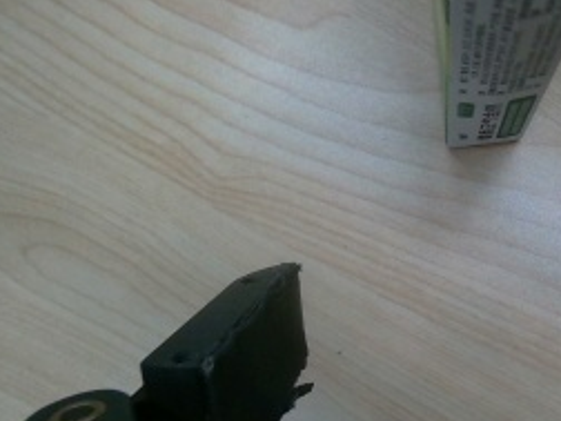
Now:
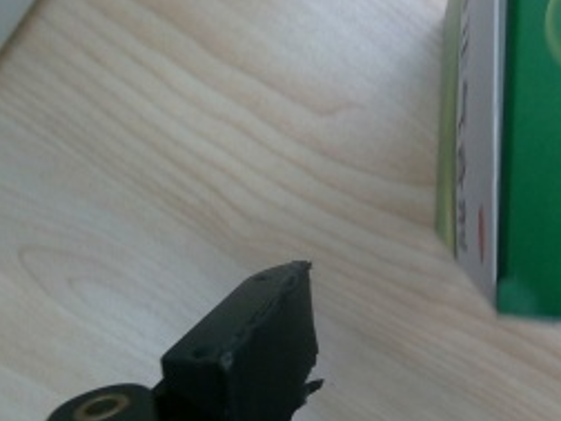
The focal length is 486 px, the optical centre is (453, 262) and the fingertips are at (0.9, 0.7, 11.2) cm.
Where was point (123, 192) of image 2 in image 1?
[84, 139]
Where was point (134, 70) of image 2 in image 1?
[96, 7]
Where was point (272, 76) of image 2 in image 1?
out of view
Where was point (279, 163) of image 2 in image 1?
[256, 88]
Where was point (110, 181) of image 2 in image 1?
[70, 129]
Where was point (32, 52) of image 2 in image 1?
out of view
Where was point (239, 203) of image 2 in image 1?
[213, 138]
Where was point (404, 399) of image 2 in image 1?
[437, 368]
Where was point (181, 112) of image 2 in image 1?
[148, 44]
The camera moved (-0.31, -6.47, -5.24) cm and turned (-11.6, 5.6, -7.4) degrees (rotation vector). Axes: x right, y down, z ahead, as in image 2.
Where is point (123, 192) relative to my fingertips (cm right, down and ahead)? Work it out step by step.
In image 1: (84, 139)
Lens distortion: small
With the camera's turn undone = (84, 139) rotated by (11.6, -5.6, 7.4) degrees = (-7, -51)
Shift in y = -51 - 192 = -243 px
Pixels from centre = -51 - 262 = -313 px
Depth = (focal length * move down - pixels from centre * move ahead) / shift = (486 * (-6.47) - (-313) * (-5.24)) / (-243) = (-3144.42 - 1640.12) / (-243) = -4784.54 / (-243) = 19.7 cm
Right of the camera = (x - centre x) * depth / focal length = (123 - 453) * 19.7 / 486 = -13.4 cm
Down from the camera = (y - centre y) * depth / focal length = (192 - 262) * 19.7 / 486 = -2.8 cm
Offset = (right, down, depth) - fingertips = (-13.4, -2.8, 19.7) - (0.9, 0.7, 11.2) = (-14.3, -3.5, 8.5) cm
Between the fingers? no
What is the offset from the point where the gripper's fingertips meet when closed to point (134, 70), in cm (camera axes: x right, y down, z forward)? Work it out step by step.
In image 1: (96, 7)
Lens distortion: small
With the camera's turn undone = (96, 7) rotated by (11.6, -5.6, 7.4) degrees = (1, -230)
Shift in y = -230 - 70 = -300 px
Pixels from centre = -230 - 262 = -492 px
Depth = (focal length * move down - pixels from centre * move ahead) / shift = (486 * (-6.47) - (-492) * (-5.24)) / (-300) = (-3144.42 - 2578.08) / (-300) = -5722.5 / (-300) = 19.1 cm
Right of the camera ~ -12.7 cm
Down from the camera ~ -7.6 cm
Offset = (right, down, depth) - fingertips = (-12.7, -7.6, 19.1) - (0.9, 0.7, 11.2) = (-13.6, -8.3, 7.9) cm
Between the fingers? no
